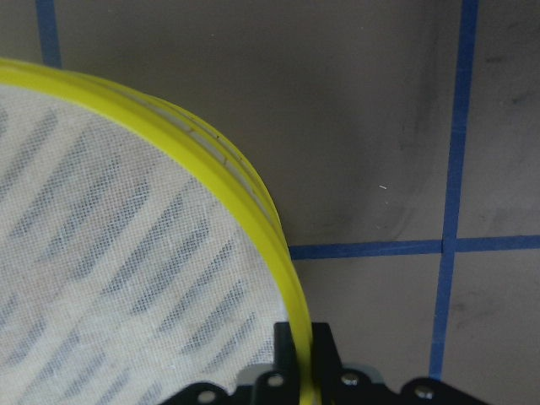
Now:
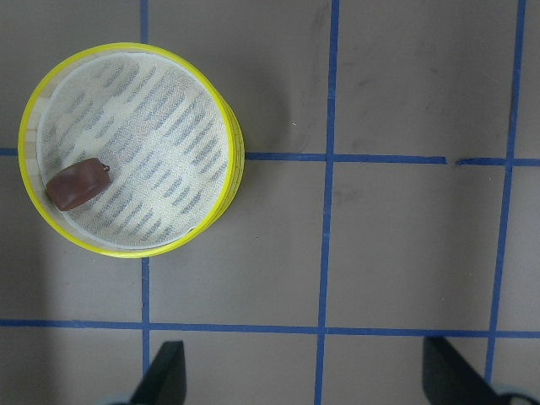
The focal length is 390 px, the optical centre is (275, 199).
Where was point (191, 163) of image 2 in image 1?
[184, 352]
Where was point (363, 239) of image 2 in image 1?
[498, 378]
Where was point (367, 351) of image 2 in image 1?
out of view
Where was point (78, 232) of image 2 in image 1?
out of view
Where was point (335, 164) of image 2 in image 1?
[458, 256]
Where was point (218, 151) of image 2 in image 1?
[252, 318]
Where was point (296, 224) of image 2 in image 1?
[382, 366]
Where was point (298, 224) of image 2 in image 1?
[385, 366]
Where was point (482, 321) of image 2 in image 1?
out of view
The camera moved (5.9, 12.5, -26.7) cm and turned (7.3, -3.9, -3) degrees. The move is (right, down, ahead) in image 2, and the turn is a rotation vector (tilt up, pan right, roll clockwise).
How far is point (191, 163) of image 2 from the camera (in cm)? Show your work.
In image 1: (184, 352)
Lens distortion: small
With the camera's turn undone = (184, 352) rotated by (-7.3, 3.9, 3) degrees = (198, 405)
Disparity in y = 405 - 163 = 242 px
Pixels from centre = 405 - 199 = 206 px
Depth = (focal length * move down - pixels from centre * move ahead) / disparity = (390 * 12.5 - 206 * (-26.7)) / 242 = (4875 - (-5500.2)) / 242 = 10375.2 / 242 = 42.9 cm
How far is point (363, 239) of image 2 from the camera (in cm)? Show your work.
In image 1: (498, 378)
Lens distortion: small
With the camera's turn undone = (498, 378) rotated by (-7.3, 3.9, 3) degrees = (541, 466)
Disparity in y = 466 - 239 = 227 px
Pixels from centre = 466 - 199 = 267 px
Depth = (focal length * move down - pixels from centre * move ahead) / disparity = (390 * 12.5 - 267 * (-26.7)) / 227 = (4875 - (-7128.9)) / 227 = 12003.9 / 227 = 52.9 cm
